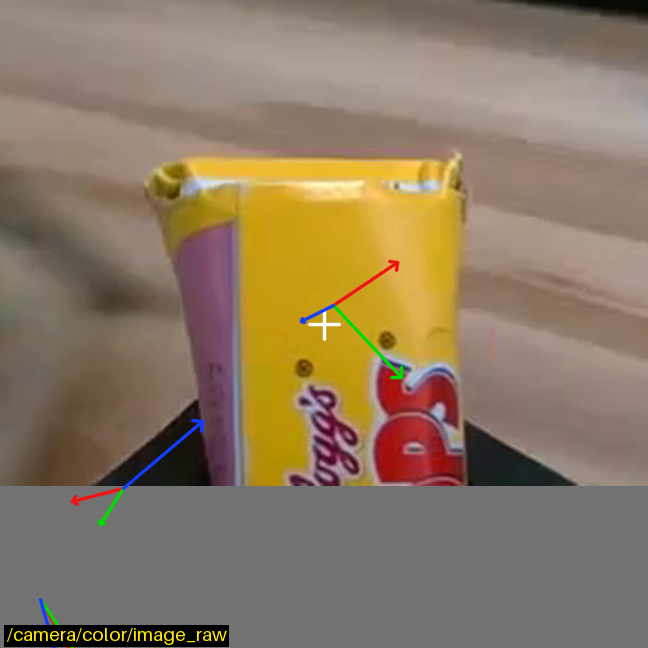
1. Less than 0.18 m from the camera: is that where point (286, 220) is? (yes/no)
yes
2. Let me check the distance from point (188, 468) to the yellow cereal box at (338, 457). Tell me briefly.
Roughly 0.017 m.
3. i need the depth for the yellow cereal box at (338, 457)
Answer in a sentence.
I'd say 0.070 m.
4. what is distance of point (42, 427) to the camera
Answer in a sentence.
That's 0.315 m.
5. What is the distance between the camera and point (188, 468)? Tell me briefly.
Roughly 0.077 m from the viewpoint.
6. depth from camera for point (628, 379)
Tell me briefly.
Estimated at 0.284 m.
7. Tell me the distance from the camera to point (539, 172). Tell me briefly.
Approximately 0.321 m.
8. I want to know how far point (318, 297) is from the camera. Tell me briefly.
0.074 m, roughly.
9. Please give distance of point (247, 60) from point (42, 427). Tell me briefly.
About 0.200 m.
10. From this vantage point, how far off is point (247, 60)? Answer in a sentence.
I'd say 0.369 m.
